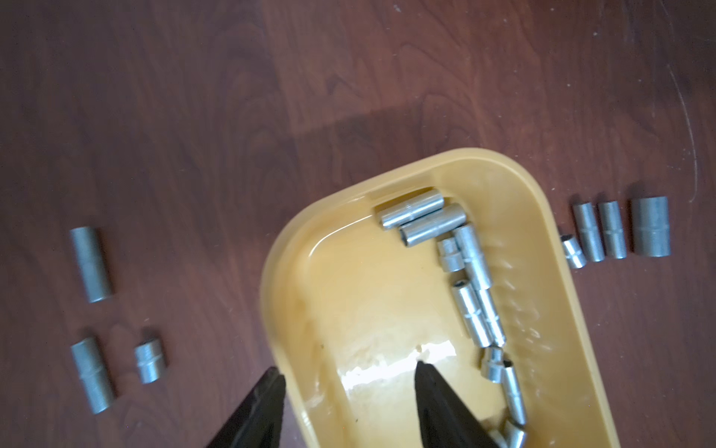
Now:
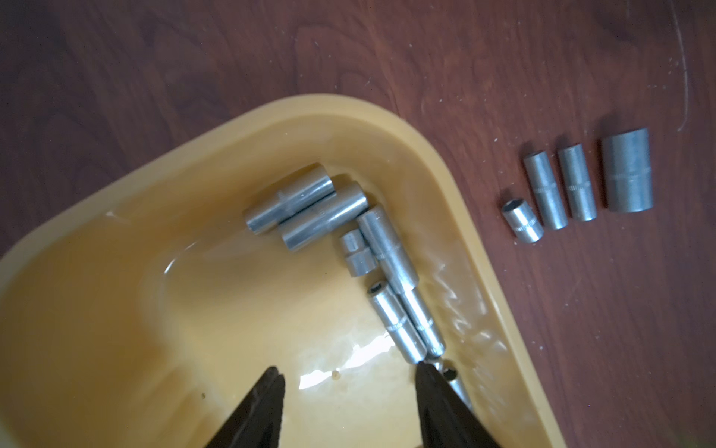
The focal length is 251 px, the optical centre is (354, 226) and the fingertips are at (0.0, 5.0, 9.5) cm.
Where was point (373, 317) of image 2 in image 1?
[452, 306]
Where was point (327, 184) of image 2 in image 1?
[438, 203]
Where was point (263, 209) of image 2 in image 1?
[396, 214]
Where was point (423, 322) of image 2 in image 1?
[491, 316]
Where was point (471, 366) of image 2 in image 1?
[526, 357]
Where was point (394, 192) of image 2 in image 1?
[485, 214]
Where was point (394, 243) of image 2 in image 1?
[479, 252]
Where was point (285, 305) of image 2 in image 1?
[391, 286]
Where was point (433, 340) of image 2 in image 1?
[498, 332]
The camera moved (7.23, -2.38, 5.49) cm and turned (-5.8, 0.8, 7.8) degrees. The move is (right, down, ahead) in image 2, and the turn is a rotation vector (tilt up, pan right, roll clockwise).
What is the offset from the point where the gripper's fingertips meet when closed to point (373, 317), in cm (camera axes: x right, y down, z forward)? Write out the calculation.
Match in image 1: (452, 306)
Lens distortion: small
Without the rotation = (452, 306) rotated by (5.8, -0.8, -7.8) degrees = (454, 265)
Shift in x = 454 - 373 = 81 px
Pixels from centre = 454 - 354 = 100 px
Depth = (focal length * move right - pixels from centre * move ahead) / shift = (251 * 7.23 - 100 * 5.49) / 81 = (1814.73 - 549) / 81 = 1265.73 / 81 = 15.6 cm
Right of the camera ≈ 1.2 cm
Down from the camera ≈ 5.3 cm
Offset = (right, down, depth) - fingertips = (1.2, 5.3, 15.6) - (0.0, 5.0, 9.5) = (1.2, 0.3, 6.1) cm
Would the fingertips close on that exact spot? no
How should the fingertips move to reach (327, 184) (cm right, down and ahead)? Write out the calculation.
Match in image 1: (438, 203)
Lens distortion: small
Without the rotation = (438, 203) rotated by (5.8, -0.8, -7.8) degrees = (430, 166)
Shift in x = 430 - 327 = 103 px
Pixels from centre = 430 - 354 = 76 px
Depth = (focal length * move right - pixels from centre * move ahead) / shift = (251 * 7.23 - 76 * 5.49) / 103 = (1814.73 - 417.24) / 103 = 1397.49 / 103 = 13.6 cm
Right of the camera ≈ -1.5 cm
Down from the camera ≈ -2.1 cm
Offset = (right, down, depth) - fingertips = (-1.5, -2.1, 13.6) - (0.0, 5.0, 9.5) = (-1.5, -7.1, 4.1) cm
Would the fingertips close on that exact spot? no
